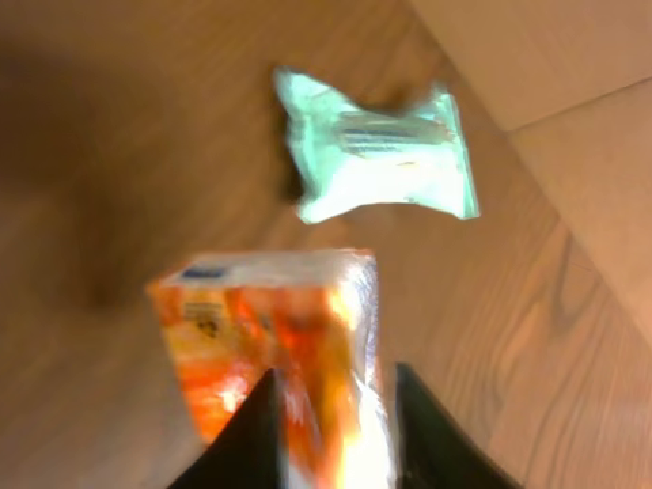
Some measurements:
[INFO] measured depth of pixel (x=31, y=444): 0.170 m
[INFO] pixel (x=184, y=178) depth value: 0.216 m
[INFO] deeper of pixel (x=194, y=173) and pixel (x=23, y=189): Pixel (x=194, y=173)
